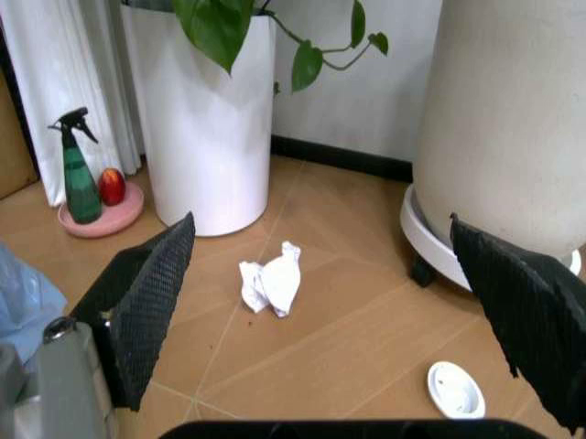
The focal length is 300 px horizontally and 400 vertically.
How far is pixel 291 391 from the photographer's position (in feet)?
1.712

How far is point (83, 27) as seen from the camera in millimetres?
737

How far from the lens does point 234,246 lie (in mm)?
793

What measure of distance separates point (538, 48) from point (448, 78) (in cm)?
15.7

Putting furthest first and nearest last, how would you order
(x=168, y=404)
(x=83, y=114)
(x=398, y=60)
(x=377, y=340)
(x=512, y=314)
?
(x=398, y=60)
(x=83, y=114)
(x=377, y=340)
(x=168, y=404)
(x=512, y=314)

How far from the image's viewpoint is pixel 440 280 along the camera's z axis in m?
0.743

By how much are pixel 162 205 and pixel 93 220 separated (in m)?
0.200

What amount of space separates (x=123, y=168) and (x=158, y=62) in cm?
45.3

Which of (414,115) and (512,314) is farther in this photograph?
(414,115)

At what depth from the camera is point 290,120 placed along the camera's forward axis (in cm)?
115.4

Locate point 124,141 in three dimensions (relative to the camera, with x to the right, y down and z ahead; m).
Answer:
(-0.537, -0.196, 0.952)

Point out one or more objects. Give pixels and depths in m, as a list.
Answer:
- crumpled tissue [272, 285]: 0.617 m
- white lid [454, 390]: 0.526 m

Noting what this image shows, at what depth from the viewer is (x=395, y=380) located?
0.548m

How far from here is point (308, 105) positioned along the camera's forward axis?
1.118 metres

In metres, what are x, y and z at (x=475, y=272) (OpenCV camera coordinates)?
(0.068, 0.014, 0.106)

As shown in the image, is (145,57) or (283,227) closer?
(145,57)

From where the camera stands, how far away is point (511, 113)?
1.652ft

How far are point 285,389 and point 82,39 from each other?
806mm
